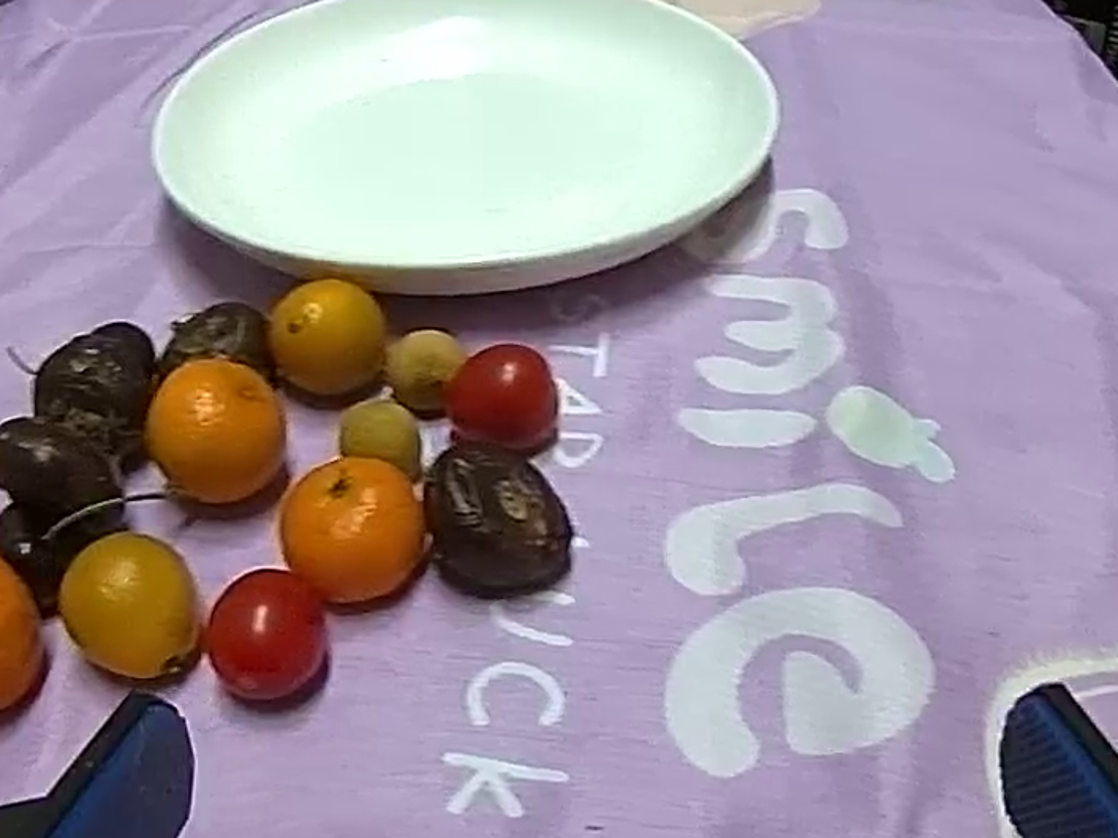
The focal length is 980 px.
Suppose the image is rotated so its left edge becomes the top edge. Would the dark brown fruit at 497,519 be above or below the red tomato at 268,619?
below
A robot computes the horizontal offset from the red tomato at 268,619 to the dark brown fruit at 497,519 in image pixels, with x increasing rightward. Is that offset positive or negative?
positive
